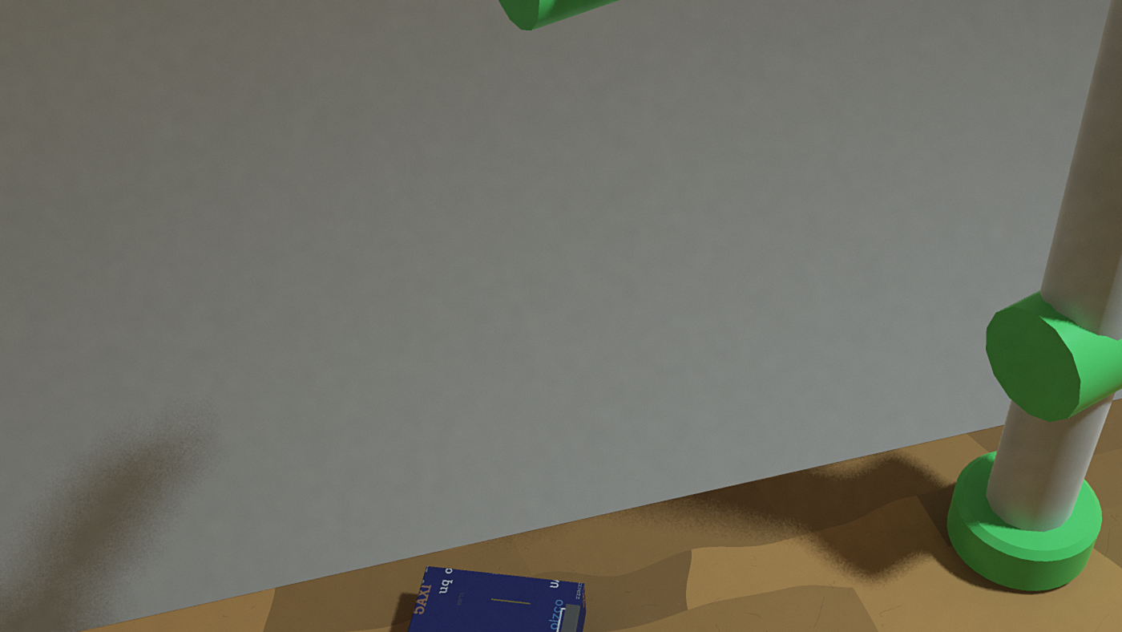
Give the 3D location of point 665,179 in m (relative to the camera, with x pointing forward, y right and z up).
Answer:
(2.347, 0.191, 0.249)

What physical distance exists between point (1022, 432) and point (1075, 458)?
0.029 meters

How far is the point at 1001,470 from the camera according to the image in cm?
68.7

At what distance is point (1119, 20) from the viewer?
0.507 metres

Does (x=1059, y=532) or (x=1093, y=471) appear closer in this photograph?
(x=1059, y=532)

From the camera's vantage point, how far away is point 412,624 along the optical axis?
678 millimetres

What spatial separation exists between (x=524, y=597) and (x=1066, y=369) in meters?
0.297

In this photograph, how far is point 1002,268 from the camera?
213.0cm

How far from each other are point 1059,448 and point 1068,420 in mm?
21

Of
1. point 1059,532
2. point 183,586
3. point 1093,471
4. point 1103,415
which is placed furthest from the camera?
point 183,586

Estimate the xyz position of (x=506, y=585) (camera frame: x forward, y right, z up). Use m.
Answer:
(0.693, -0.029, -0.145)

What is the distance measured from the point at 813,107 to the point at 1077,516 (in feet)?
6.145

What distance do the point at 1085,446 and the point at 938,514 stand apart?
0.394 feet

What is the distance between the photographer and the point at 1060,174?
2.305m

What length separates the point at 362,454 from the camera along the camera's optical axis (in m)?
1.897

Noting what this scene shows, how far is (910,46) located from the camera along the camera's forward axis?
8.647 ft

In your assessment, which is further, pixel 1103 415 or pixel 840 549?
pixel 840 549

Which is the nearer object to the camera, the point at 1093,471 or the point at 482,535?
the point at 1093,471

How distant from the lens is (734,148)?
240.6 cm

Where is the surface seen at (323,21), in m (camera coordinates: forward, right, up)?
(2.817, -0.520, 0.645)

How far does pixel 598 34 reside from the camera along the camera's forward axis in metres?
2.725

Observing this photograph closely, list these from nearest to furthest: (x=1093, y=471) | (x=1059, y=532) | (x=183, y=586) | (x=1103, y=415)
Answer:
(x=1103, y=415), (x=1059, y=532), (x=1093, y=471), (x=183, y=586)

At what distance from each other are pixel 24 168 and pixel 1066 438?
2251mm
